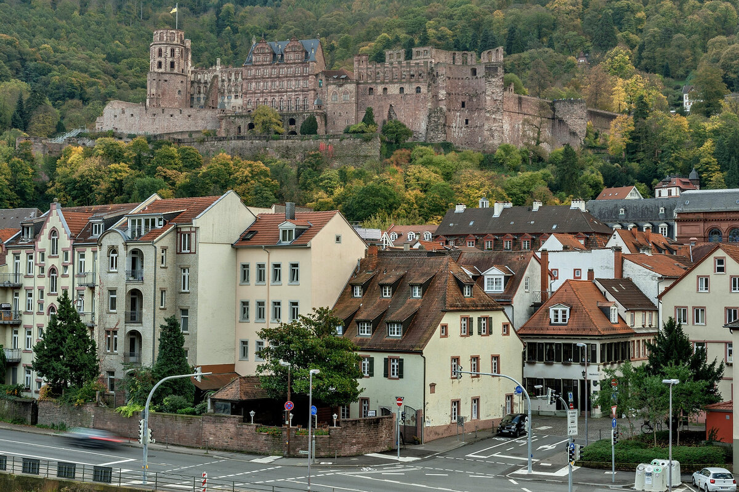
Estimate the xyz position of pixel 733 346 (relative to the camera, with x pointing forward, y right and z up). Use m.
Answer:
(55.19, 17.47, -4.85)

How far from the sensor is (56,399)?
66688 millimetres

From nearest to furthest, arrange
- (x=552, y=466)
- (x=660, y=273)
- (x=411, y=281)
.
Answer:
(x=552, y=466) < (x=411, y=281) < (x=660, y=273)

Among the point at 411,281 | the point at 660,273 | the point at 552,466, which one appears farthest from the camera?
the point at 660,273

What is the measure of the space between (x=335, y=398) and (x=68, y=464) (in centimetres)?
1438

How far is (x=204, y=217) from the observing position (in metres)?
68.6

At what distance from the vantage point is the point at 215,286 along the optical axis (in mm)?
69062

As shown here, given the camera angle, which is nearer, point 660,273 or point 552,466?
point 552,466

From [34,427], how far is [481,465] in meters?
27.4

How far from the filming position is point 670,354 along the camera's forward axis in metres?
58.4

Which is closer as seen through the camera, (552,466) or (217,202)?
(552,466)

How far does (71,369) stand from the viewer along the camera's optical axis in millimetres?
67000

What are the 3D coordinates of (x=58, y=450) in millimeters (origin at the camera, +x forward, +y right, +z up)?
(57906, -15659, -10305)

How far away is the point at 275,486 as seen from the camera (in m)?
45.7

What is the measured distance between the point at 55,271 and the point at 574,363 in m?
34.0

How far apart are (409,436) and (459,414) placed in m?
4.08

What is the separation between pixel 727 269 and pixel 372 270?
68.5 ft

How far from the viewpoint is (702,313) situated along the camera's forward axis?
222ft

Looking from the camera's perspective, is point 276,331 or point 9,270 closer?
point 276,331

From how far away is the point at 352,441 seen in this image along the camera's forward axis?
56.4 meters

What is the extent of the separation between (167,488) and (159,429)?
13859 mm

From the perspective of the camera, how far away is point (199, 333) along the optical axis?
6788cm

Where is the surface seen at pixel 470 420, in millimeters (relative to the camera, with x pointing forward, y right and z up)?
(64375, 5676, -9765)
